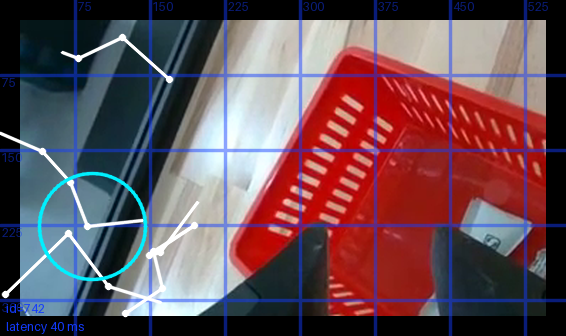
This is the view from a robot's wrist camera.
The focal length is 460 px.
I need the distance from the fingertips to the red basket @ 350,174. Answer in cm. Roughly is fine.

Roughly 13 centimeters.

